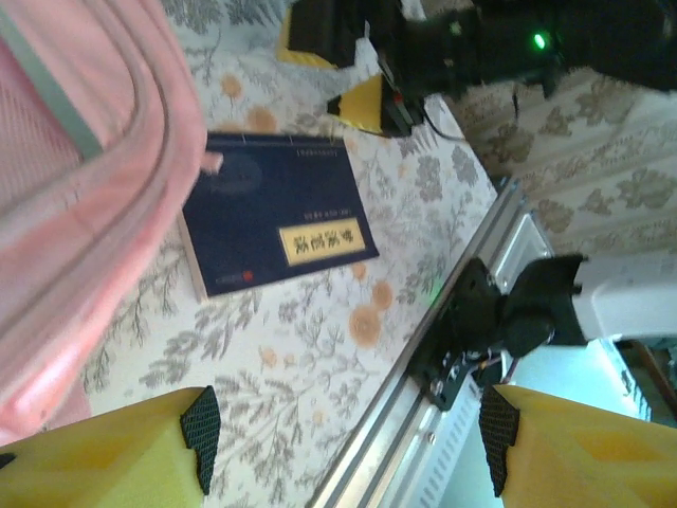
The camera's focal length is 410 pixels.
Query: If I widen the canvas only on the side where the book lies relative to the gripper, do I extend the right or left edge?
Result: Left
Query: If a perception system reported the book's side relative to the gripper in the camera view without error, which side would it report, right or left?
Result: Left
